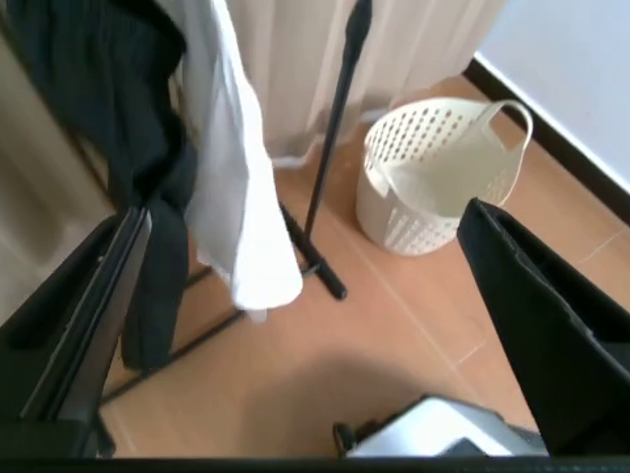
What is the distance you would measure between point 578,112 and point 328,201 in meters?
0.83

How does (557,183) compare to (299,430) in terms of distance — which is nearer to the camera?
(299,430)

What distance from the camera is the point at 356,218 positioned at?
54.12 inches

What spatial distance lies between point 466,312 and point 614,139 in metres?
0.69

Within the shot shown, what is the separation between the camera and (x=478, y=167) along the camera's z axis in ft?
4.20

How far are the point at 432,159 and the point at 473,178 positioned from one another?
0.14m

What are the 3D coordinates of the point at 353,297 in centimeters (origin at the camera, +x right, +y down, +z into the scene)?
(10.9, 17.8, 125.9)

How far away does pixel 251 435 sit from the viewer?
41.65 inches

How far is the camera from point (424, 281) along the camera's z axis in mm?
1300

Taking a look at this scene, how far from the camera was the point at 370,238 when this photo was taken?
1.29 meters

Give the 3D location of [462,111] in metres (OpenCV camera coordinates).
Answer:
(0.406, -0.350, 1.223)

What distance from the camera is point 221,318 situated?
1.19 m

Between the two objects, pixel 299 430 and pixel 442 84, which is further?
pixel 442 84

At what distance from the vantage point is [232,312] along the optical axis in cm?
120.1

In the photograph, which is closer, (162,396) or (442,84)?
(162,396)

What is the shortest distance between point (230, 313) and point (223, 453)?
36.3 cm

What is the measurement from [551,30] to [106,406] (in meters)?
1.68

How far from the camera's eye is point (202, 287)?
122.7 centimetres

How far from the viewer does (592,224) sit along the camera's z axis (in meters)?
1.42

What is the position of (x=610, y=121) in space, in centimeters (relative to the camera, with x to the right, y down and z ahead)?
(87.2, -34.1, 134.0)

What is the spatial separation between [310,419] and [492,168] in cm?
84.3
